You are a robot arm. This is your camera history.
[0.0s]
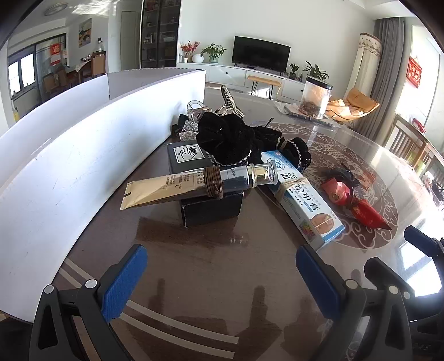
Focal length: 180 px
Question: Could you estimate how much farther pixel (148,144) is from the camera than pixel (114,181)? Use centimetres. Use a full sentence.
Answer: Pixel (148,144) is farther from the camera than pixel (114,181) by 5.0 centimeters.

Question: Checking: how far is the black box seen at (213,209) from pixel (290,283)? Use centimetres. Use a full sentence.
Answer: The vector from the black box seen at (213,209) to pixel (290,283) has a length of 9.7 centimeters.

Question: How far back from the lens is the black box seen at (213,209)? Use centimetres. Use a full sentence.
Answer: The black box seen at (213,209) sits 15.5 centimeters from the camera.

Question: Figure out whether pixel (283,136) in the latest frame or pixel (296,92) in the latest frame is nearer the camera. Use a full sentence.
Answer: Depth-wise, of pixel (296,92) in the latest frame and pixel (283,136) in the latest frame, the nearer is pixel (283,136) in the latest frame.

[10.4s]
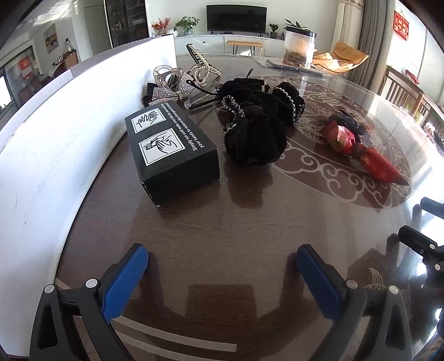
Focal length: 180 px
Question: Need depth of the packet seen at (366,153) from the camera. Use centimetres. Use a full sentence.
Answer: The packet seen at (366,153) has a depth from the camera of 14.7 centimeters.

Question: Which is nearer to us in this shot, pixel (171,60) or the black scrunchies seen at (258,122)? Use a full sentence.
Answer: Depth-wise, of pixel (171,60) and the black scrunchies seen at (258,122), the nearer is the black scrunchies seen at (258,122).

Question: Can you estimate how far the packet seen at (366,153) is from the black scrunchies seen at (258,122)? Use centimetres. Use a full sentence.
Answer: The actual distance between the black scrunchies seen at (258,122) and the packet seen at (366,153) is close to 13.4 centimeters.

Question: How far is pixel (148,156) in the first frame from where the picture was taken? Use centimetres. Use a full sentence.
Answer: From the lens, pixel (148,156) in the first frame is about 23.6 centimeters away.

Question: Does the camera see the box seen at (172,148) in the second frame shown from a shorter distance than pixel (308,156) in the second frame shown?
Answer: yes

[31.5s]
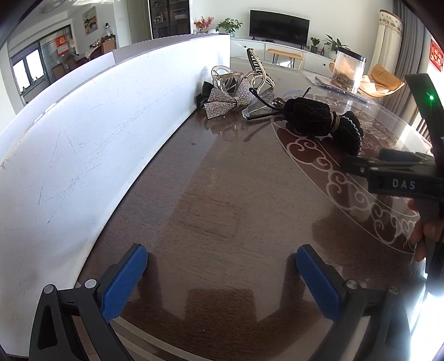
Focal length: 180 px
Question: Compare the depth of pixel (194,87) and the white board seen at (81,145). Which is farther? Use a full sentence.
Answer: Between pixel (194,87) and the white board seen at (81,145), the object deeper in the scene is pixel (194,87).

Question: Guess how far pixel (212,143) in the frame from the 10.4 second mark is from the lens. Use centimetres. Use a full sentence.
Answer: From where the picture was taken, pixel (212,143) in the frame from the 10.4 second mark is about 12.6 centimeters away.

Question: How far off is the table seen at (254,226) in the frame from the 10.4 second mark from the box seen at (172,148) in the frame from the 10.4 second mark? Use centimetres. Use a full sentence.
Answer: The straight-line distance between the box seen at (172,148) in the frame from the 10.4 second mark and the table seen at (254,226) in the frame from the 10.4 second mark is 8.1 centimeters.

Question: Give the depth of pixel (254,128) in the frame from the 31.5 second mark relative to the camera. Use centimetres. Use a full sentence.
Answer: The camera sees pixel (254,128) in the frame from the 31.5 second mark at a depth of 20.3 centimeters.

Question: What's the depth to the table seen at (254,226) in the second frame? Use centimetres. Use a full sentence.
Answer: The table seen at (254,226) in the second frame lies at roughly 12.3 centimeters from the camera.

